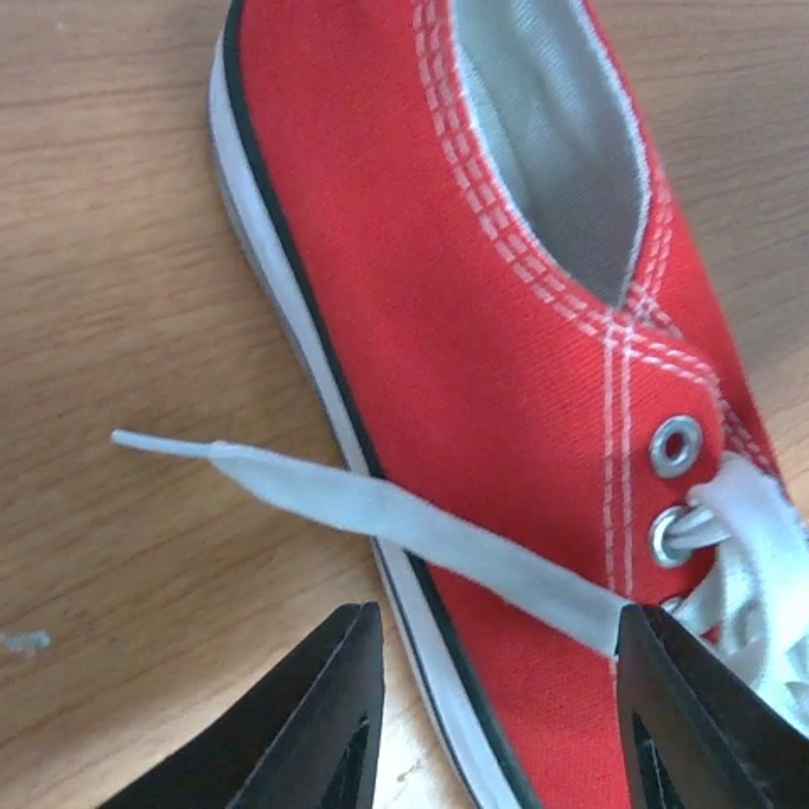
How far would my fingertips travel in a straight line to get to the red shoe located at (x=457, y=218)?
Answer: Approx. 6.1 cm.
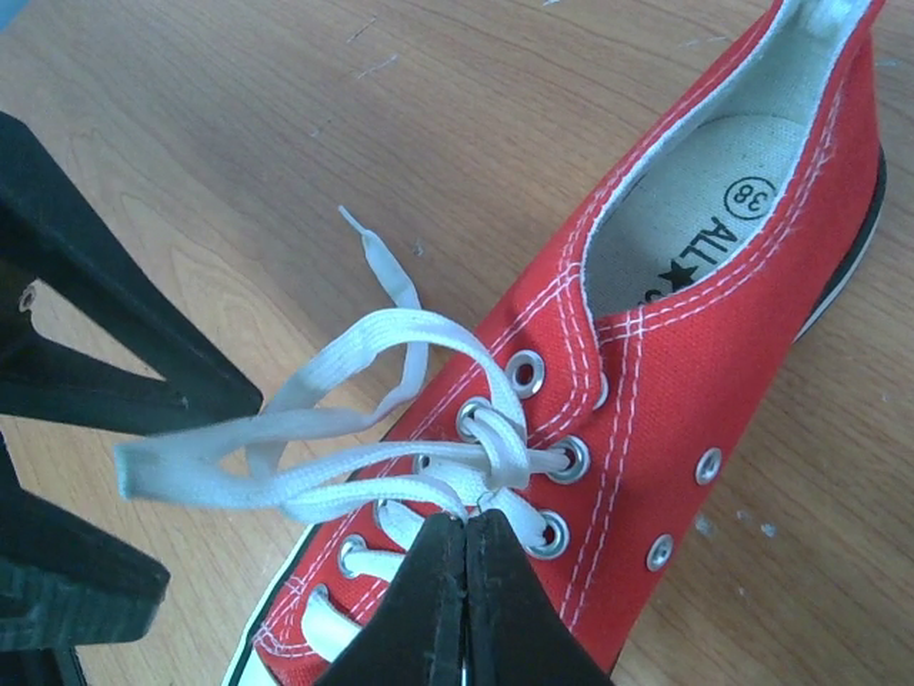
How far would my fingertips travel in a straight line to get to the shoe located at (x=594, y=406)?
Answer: Approx. 3.5 cm.
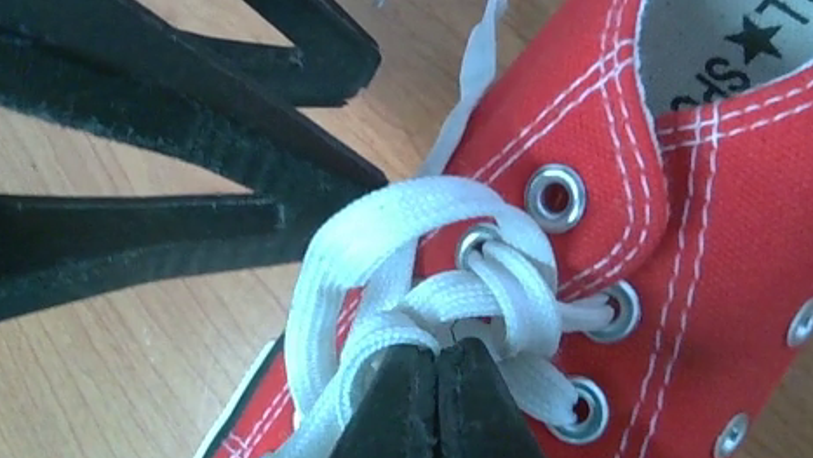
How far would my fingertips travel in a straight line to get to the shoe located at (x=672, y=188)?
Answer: Approx. 4.3 cm.
